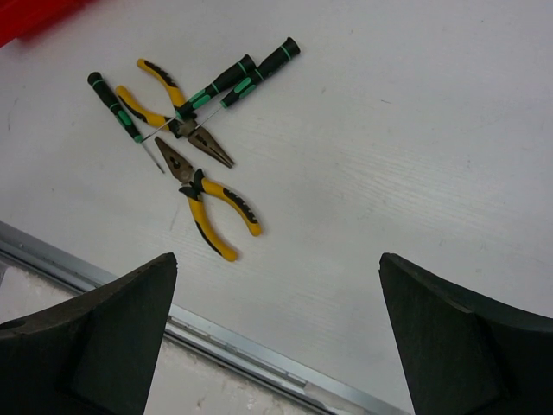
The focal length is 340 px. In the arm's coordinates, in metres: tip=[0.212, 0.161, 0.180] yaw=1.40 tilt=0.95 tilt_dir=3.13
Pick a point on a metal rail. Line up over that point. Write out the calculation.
Metal rail: pixel (216, 333)
Going straight down, the gripper lands at: (322, 251)
Error right in the picture: about -0.113 m
Error up in the picture: about -0.085 m
Picture right, in the arm's axes = (cos(yaw), sin(yaw)) = (cos(1.40), sin(1.40)) = (0.170, 0.985)
Picture up, in the arm's axes = (-sin(yaw), cos(yaw)) = (-0.985, 0.170)
Move = error right * picture right + error up * picture up = -0.113 * (0.170, 0.985) + (-0.085) * (-0.985, 0.170) = (0.065, -0.126) m
Goal = tip + move = (0.212, 0.161) + (0.065, -0.126) = (0.277, 0.035) m
Length of the move = sqrt(0.065^2 + (-0.126)^2) = 0.142 m
Lined up already (within 0.02 m)? 0.142 >= 0.02, so no
